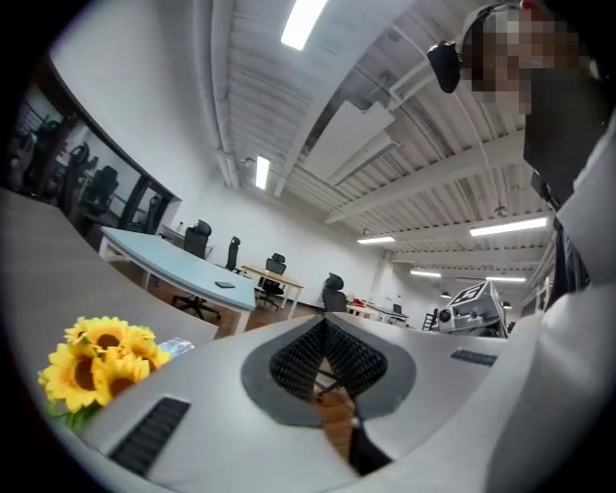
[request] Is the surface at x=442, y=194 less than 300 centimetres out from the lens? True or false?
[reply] true
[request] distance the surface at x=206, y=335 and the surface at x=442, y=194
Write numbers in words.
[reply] three hundred fourteen centimetres
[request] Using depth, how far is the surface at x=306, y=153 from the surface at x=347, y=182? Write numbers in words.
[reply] ninety-nine centimetres
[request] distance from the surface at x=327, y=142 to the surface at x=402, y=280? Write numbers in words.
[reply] five hundred thirty-six centimetres
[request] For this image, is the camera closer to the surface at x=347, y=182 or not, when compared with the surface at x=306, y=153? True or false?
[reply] false
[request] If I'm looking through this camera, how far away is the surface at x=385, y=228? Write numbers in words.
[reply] four hundred seven centimetres
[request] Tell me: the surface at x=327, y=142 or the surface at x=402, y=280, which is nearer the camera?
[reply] the surface at x=327, y=142
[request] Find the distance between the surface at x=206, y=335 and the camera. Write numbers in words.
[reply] thirty-five centimetres
